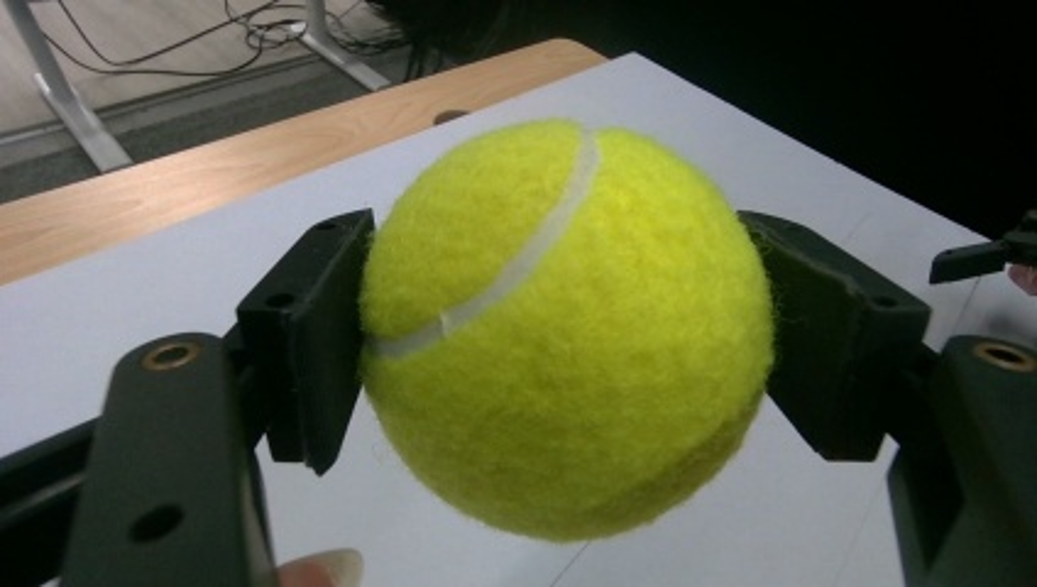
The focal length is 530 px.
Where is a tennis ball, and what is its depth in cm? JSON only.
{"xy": [566, 297], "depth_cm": 7.1}
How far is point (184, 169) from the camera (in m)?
0.399
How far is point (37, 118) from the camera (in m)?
1.427
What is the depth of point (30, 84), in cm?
152.9
